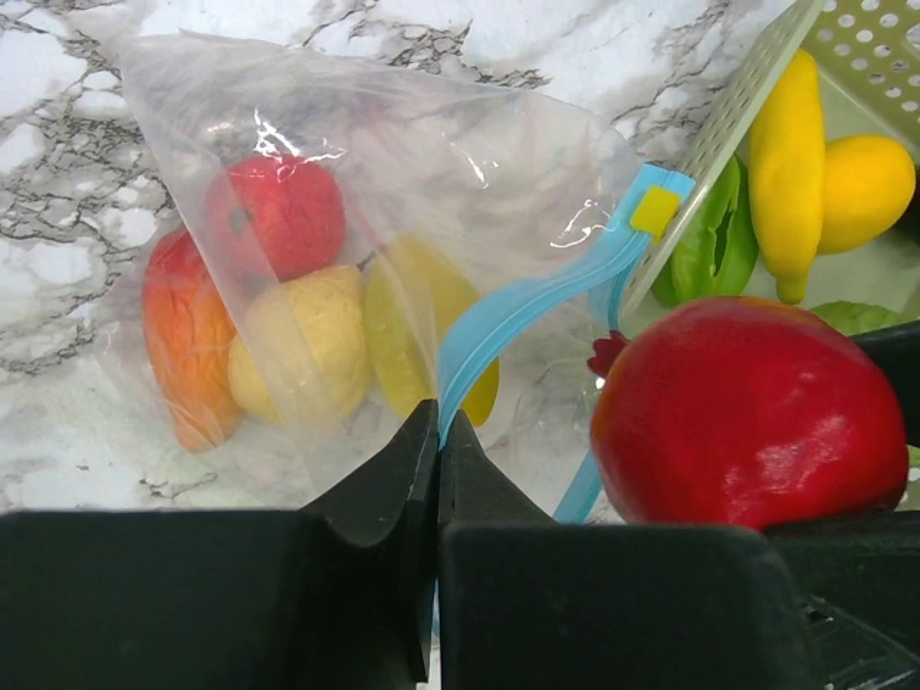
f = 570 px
Planning a pinch grasp on the red fruit at [289, 197]: how wide is it in cm? Return JSON.
Answer:
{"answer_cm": 6.9}
Please give distance of the bagged food at [394, 229] from the red fruit at [289, 197]. Measure in cm. Return JSON.
Answer:
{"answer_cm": 6.5}
